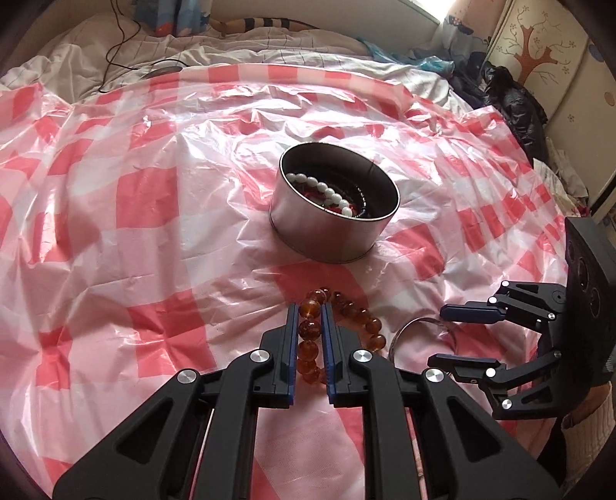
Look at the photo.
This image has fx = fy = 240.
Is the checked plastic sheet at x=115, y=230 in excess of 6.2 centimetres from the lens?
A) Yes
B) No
A) Yes

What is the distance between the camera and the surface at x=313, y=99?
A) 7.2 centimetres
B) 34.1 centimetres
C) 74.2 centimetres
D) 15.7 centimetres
B) 34.1 centimetres

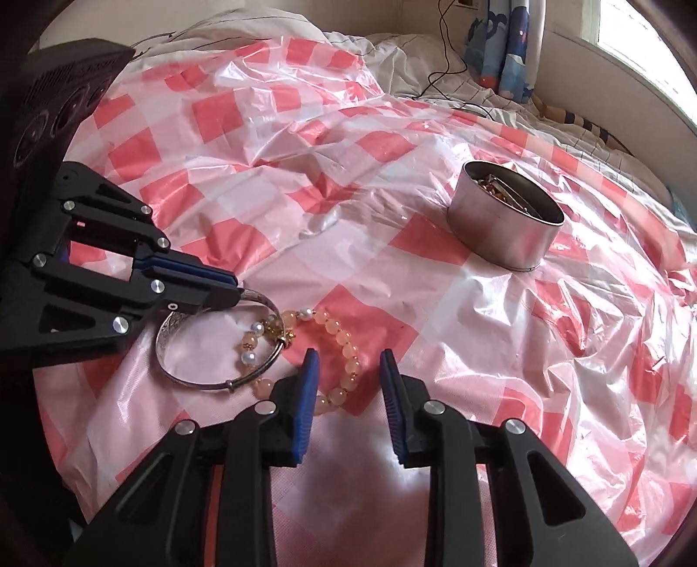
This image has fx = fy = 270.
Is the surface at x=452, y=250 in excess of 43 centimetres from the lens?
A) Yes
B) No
B) No

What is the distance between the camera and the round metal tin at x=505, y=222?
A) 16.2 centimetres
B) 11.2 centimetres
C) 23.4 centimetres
A) 16.2 centimetres

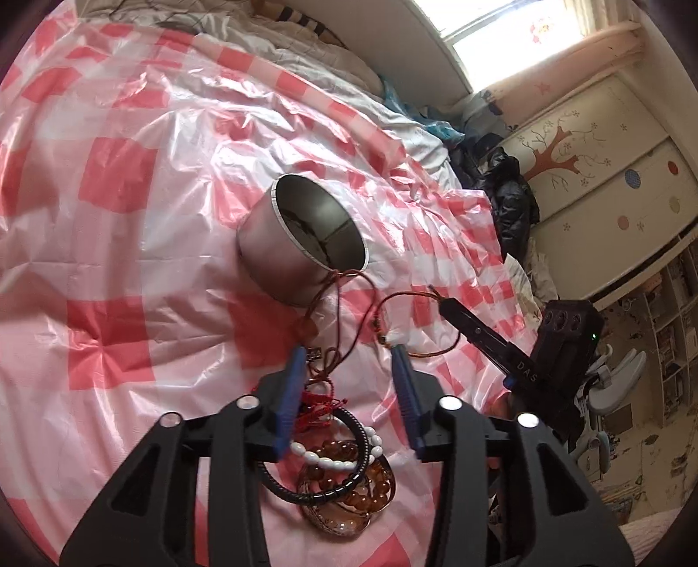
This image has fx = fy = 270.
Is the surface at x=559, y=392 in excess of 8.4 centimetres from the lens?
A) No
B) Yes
B) Yes

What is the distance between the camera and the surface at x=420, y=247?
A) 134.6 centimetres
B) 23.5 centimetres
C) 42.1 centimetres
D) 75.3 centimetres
C) 42.1 centimetres

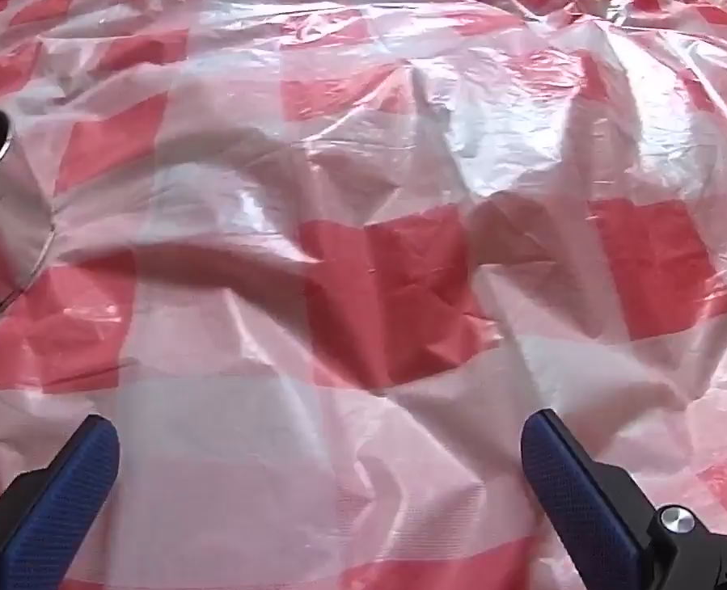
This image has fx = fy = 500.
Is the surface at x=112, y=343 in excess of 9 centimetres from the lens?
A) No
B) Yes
B) Yes

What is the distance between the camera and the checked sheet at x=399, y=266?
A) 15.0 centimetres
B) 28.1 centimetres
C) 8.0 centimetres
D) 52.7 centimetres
A) 15.0 centimetres

